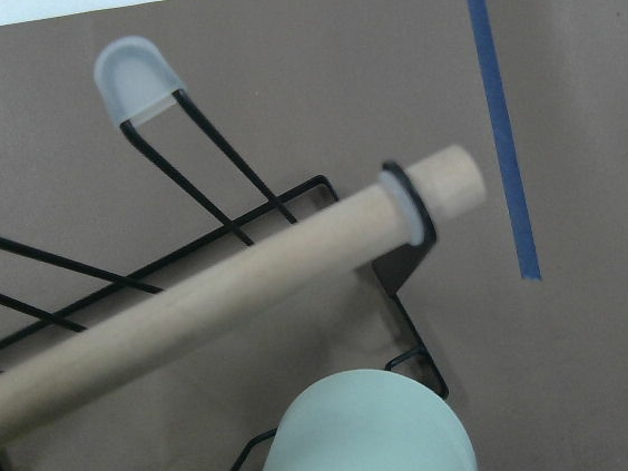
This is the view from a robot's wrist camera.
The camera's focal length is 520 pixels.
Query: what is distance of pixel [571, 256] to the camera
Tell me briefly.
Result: 27.2 cm or so.
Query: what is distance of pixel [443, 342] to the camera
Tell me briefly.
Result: 26.9 cm or so.
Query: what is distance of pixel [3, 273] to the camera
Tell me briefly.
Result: 29.4 cm or so.
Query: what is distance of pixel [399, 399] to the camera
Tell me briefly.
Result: 16.2 cm or so.
